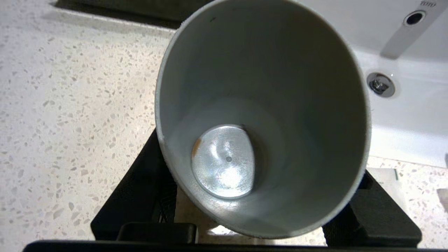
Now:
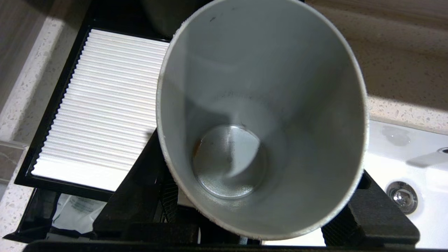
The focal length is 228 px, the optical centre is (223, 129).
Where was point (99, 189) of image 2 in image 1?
out of view
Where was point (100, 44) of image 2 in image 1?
out of view
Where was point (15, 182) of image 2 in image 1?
out of view
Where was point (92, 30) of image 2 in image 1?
out of view
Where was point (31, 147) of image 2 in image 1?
out of view
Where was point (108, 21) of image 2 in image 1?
out of view
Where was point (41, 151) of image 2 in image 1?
out of view
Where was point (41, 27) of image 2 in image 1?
out of view
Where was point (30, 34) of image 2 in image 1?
out of view
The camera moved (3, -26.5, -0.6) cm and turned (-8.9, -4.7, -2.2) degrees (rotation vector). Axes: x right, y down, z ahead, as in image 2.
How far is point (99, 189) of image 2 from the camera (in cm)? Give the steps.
Match in image 1: out of view, so can't triangulate
Estimated depth ≈ 18.2 cm
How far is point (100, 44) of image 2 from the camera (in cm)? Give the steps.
Match in image 1: out of view, so can't triangulate
Estimated depth ≈ 21.5 cm
